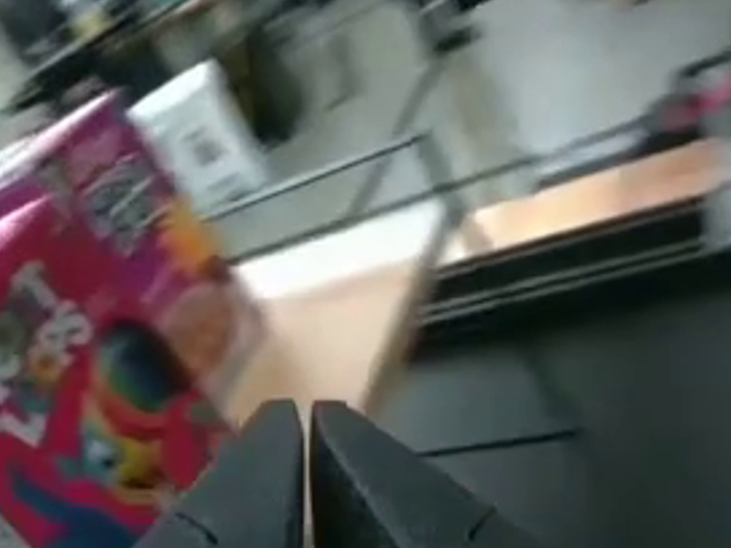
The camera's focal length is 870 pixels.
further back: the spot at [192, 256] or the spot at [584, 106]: the spot at [584, 106]
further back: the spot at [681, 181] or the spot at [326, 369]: the spot at [681, 181]
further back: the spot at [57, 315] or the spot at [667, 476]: the spot at [667, 476]
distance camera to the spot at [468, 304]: 588 millimetres
